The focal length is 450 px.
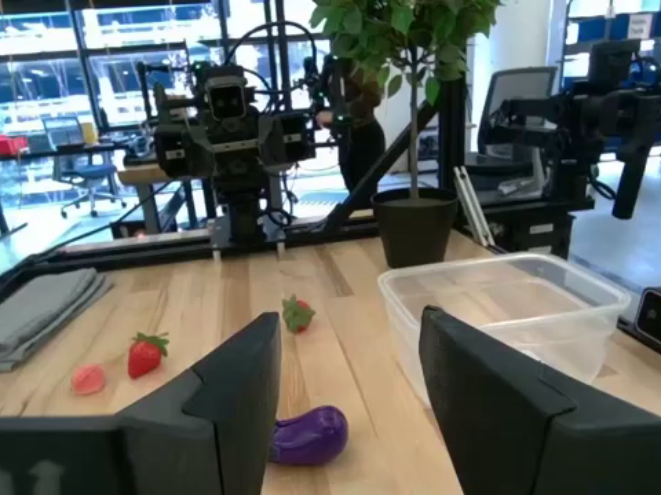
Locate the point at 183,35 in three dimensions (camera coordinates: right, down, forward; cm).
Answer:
(-137.9, -199.3, 410.7)

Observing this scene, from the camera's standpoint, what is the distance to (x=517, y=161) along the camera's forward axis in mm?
2907

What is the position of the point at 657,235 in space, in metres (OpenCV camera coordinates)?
(2.142, -0.076, 3.030)

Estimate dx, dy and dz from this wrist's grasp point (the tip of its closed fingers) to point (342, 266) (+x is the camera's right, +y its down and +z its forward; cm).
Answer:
(1.2, 0.8, 55.9)

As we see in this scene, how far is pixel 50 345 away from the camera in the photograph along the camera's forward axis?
1.609 ft

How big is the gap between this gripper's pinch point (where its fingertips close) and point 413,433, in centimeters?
26.3

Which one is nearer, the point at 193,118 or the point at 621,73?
the point at 193,118

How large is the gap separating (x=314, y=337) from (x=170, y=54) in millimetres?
4393

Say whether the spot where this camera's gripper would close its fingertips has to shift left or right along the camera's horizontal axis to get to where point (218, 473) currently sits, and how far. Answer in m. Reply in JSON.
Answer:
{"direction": "left", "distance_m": 0.019}

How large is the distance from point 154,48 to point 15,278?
4.101m

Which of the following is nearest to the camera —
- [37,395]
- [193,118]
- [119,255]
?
[37,395]

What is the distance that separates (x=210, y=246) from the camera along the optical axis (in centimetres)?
74.0

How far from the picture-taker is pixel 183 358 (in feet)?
1.479

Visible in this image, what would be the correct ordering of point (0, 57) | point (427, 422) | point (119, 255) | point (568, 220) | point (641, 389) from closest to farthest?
1. point (427, 422)
2. point (641, 389)
3. point (119, 255)
4. point (568, 220)
5. point (0, 57)

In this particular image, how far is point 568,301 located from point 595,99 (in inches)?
19.88

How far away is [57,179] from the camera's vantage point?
4106 millimetres

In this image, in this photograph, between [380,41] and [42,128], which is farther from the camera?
[42,128]

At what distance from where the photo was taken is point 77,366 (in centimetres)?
44.7

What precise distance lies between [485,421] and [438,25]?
0.533 metres

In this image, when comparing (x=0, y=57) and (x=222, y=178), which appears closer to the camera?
(x=222, y=178)

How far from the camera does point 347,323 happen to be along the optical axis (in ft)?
1.647

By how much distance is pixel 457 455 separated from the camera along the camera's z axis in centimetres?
8.5

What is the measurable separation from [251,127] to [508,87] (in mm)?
2265

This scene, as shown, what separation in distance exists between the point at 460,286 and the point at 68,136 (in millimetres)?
4594

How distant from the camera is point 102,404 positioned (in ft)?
1.259

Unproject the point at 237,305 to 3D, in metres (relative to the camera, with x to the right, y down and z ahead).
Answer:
(-0.119, 0.074, 0.561)

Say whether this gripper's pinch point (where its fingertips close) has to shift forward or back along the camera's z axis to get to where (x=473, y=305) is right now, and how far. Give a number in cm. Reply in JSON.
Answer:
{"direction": "forward", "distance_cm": 32.5}
